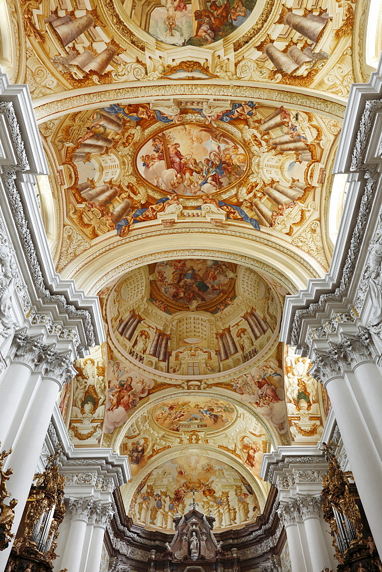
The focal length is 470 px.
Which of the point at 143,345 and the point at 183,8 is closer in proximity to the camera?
the point at 183,8

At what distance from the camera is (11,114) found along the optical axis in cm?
831

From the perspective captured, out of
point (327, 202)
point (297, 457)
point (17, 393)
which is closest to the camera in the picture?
point (17, 393)

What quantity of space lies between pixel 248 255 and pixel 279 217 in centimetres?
144

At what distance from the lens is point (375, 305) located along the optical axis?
31.2ft

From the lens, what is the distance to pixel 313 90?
35.6 ft

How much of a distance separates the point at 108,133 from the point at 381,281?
802 centimetres

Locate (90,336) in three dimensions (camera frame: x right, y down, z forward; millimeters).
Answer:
(-2533, 1263, 11766)

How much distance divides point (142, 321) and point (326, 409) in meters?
7.47

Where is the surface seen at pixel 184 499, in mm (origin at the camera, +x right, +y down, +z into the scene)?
(-283, 10058, 21953)

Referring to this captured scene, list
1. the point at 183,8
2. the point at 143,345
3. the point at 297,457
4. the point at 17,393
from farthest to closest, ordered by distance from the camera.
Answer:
the point at 143,345 > the point at 297,457 > the point at 183,8 > the point at 17,393

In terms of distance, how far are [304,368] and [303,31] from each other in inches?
433

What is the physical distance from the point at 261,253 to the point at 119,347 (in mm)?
6813

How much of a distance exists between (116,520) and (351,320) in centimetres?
1256

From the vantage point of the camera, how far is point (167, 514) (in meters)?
21.5

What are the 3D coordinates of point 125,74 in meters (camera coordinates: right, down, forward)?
(-1.58, -5.09, 11.23)

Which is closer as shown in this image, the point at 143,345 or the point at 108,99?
the point at 108,99

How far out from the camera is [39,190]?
41.6 ft

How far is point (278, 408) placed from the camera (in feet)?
57.4

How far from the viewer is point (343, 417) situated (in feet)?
31.7

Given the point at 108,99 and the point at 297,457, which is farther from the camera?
the point at 297,457

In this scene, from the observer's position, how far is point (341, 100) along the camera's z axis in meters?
10.4

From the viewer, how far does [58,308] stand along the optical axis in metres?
11.0
